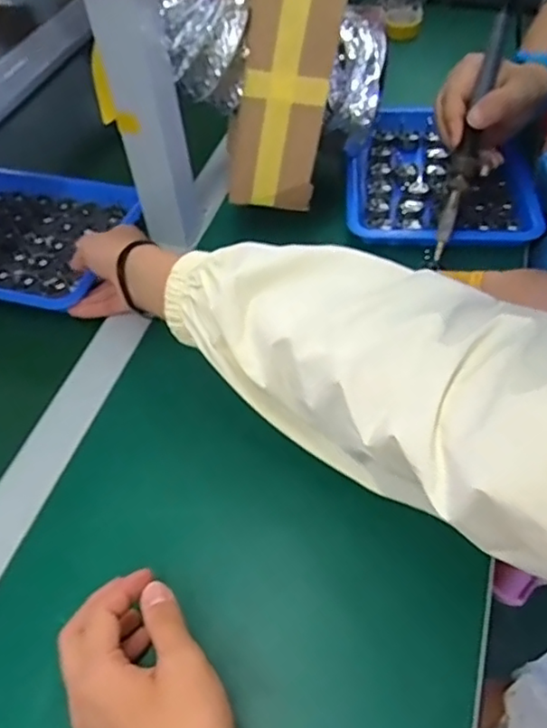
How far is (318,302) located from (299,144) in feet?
0.699

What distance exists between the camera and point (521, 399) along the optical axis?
0.853ft

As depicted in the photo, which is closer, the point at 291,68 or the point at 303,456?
the point at 303,456

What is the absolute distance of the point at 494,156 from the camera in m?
0.537

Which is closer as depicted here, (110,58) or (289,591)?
(289,591)

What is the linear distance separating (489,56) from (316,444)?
37.2 centimetres

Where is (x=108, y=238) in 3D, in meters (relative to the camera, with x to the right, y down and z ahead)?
(-0.126, -0.096, 0.474)

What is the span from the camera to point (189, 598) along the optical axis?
0.393m

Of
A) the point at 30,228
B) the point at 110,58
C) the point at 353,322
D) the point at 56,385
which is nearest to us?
the point at 353,322

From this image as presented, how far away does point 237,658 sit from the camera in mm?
376

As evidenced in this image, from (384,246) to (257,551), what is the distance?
29.5 cm

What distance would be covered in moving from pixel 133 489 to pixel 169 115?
11.66 inches

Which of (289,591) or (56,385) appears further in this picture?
(56,385)

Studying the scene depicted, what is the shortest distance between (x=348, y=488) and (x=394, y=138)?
1.416 ft

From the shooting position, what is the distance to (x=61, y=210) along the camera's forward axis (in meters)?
0.636

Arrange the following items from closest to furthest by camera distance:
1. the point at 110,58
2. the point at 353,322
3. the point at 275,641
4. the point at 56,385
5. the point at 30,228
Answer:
the point at 353,322
the point at 275,641
the point at 110,58
the point at 56,385
the point at 30,228

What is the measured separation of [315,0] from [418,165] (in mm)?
228

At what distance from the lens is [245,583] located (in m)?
0.394

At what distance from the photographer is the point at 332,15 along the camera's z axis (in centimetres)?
44.9

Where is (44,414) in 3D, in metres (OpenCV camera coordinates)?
(-0.180, 0.040, 0.489)

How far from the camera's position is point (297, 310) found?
13.94 inches

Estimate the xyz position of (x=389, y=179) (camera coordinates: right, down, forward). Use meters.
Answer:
(0.116, -0.185, 0.621)

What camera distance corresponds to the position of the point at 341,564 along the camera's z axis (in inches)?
15.39
